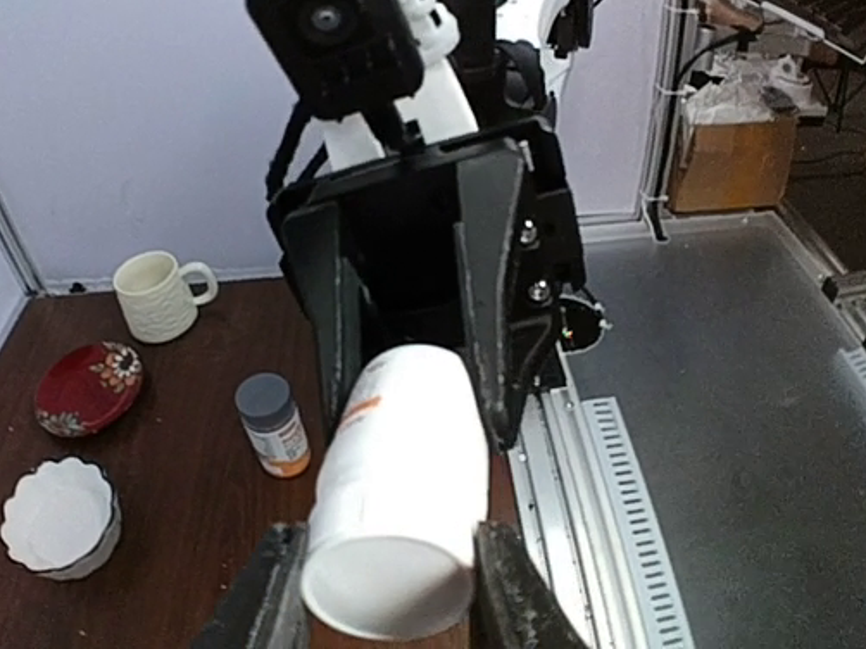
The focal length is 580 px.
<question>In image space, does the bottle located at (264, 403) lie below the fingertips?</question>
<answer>No</answer>
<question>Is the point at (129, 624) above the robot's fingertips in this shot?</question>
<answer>No</answer>
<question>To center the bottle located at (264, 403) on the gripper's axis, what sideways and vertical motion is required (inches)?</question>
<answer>Left by 4.3 inches / down by 9.5 inches</answer>
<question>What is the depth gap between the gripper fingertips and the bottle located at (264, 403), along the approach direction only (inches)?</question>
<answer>~13.2 inches</answer>
